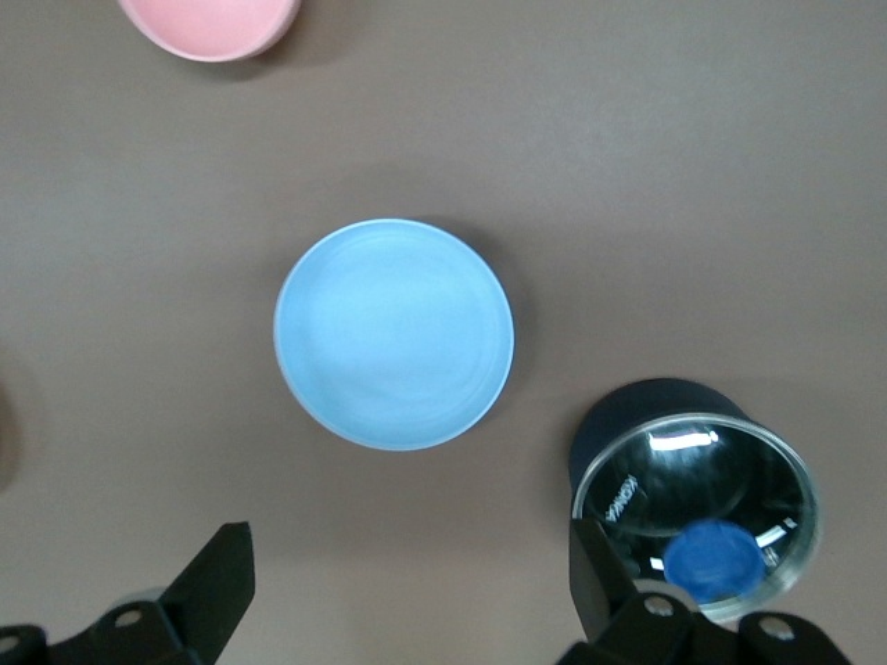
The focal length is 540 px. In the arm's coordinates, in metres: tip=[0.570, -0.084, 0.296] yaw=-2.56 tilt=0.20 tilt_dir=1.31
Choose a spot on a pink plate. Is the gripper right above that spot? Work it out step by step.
Pink plate: pixel (211, 31)
Where the gripper would land: (483, 318)
Gap right in the picture: about -0.210 m
Gap up in the picture: about 0.225 m
Picture right, in the arm's axes = (cos(yaw), sin(yaw)) = (cos(-2.56), sin(-2.56)) = (-0.836, -0.549)
Picture up, in the arm's axes = (-sin(yaw), cos(yaw)) = (0.549, -0.836)
Move = gap right * picture right + gap up * picture up = -0.210 * (-0.836, -0.549) + 0.225 * (0.549, -0.836) = (0.299, -0.073) m
Target = tip + move = (0.570, -0.084) + (0.299, -0.073) = (0.869, -0.157) m
Length of the move = sqrt(0.299^2 + (-0.073)^2) = 0.308 m
Lined up (within 0.02 m)? 0.308 >= 0.02, so no
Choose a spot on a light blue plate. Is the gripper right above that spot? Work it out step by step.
Light blue plate: pixel (395, 329)
Where the gripper would land: (483, 318)
Gap right in the picture: about -0.076 m
Gap up in the picture: about -0.011 m
Picture right, in the arm's axes = (cos(yaw), sin(yaw)) = (cos(-2.56), sin(-2.56)) = (-0.836, -0.549)
Picture up, in the arm's axes = (-sin(yaw), cos(yaw)) = (0.549, -0.836)
Move = gap right * picture right + gap up * picture up = -0.076 * (-0.836, -0.549) + (-0.011) * (0.549, -0.836) = (0.057, 0.051) m
Target = tip + move = (0.570, -0.084) + (0.057, 0.051) = (0.627, -0.033) m
Length of the move = sqrt(0.057^2 + 0.051^2) = 0.076 m
Lined up (within 0.02 m)? 0.076 >= 0.02, so no
